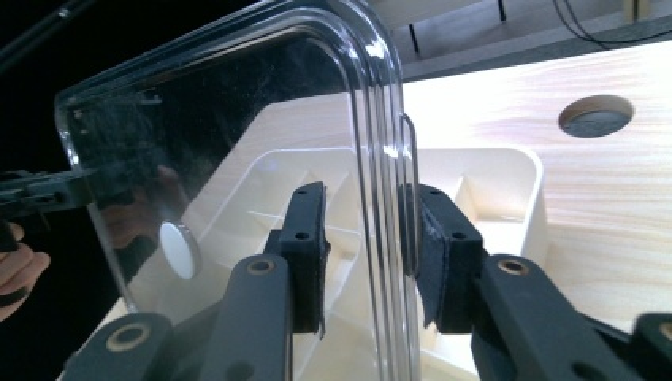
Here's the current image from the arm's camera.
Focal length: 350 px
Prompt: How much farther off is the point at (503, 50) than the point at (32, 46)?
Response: 391 millimetres

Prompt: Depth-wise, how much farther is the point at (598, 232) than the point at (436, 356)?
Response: 39 millimetres

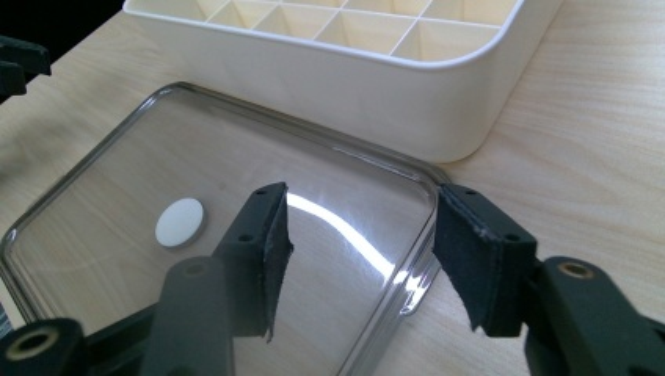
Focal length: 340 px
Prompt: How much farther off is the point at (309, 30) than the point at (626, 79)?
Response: 56 millimetres

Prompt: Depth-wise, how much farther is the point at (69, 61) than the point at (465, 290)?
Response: 367 millimetres

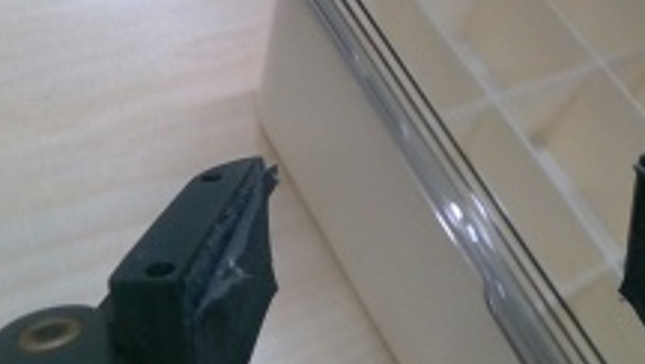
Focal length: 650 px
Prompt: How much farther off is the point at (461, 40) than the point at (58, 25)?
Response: 43 millimetres

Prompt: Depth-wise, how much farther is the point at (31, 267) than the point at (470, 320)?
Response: 39 millimetres

